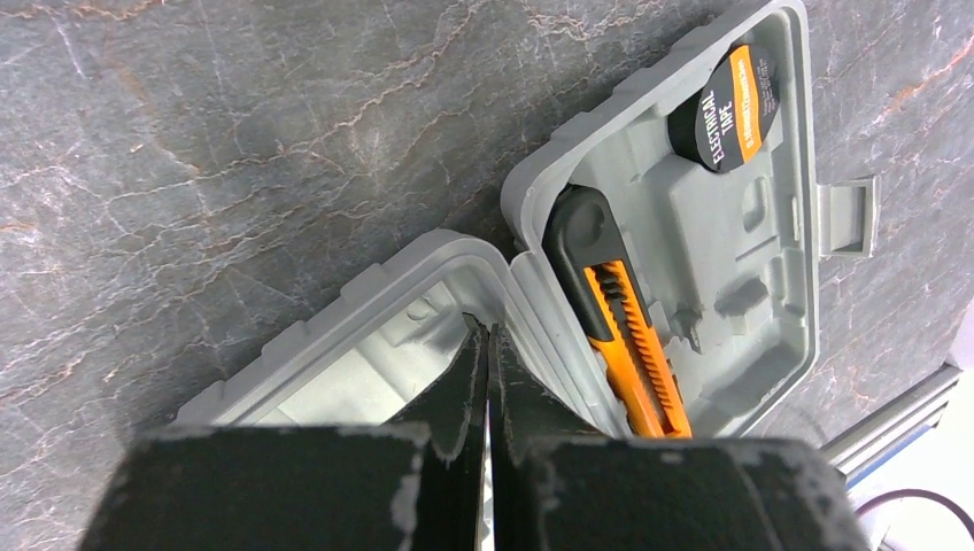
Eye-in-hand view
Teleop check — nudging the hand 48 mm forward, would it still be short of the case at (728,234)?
yes
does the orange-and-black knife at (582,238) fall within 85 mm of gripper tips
yes
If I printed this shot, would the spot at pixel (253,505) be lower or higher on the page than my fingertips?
lower
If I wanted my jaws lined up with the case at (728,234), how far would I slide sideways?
97 mm right
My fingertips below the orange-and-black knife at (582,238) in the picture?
yes
